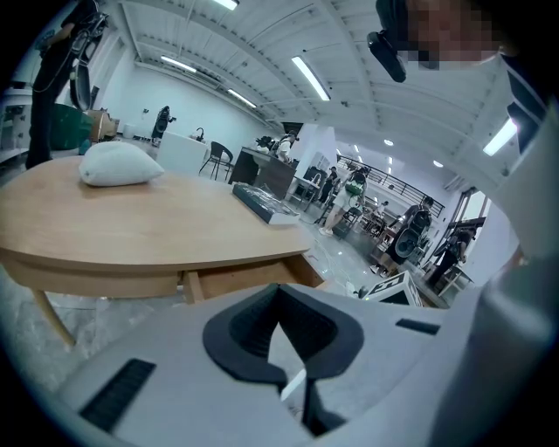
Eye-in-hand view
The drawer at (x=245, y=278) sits 0.312 meters from the camera.
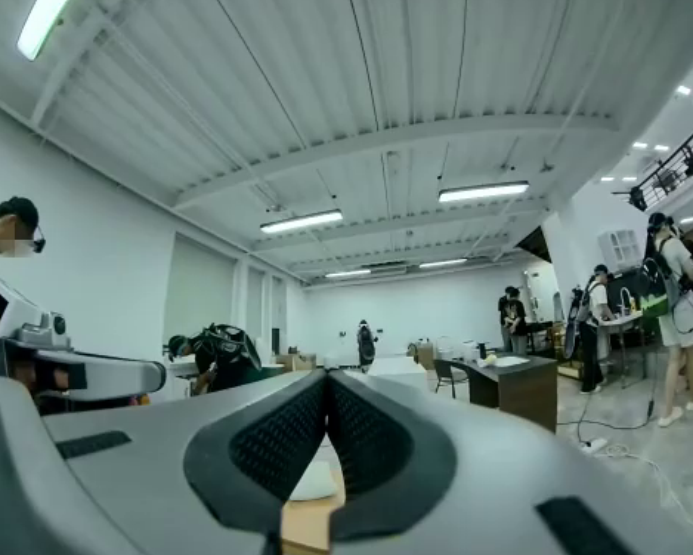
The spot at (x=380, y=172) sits 2.495 meters from the camera.
